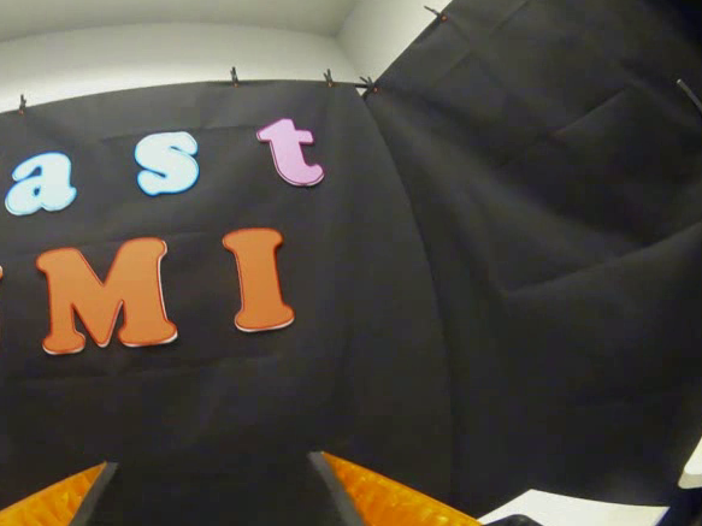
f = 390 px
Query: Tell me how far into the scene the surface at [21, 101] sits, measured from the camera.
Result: About 109.2 centimetres from the camera.
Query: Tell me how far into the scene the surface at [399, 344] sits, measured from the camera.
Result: About 119.1 centimetres from the camera.
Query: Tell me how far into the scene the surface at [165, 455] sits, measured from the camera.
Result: About 87.9 centimetres from the camera.
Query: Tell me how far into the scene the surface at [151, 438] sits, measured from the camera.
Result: About 88.2 centimetres from the camera.
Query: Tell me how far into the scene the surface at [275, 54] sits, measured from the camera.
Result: About 251.4 centimetres from the camera.
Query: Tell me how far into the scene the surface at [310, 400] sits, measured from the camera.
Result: About 105.8 centimetres from the camera.
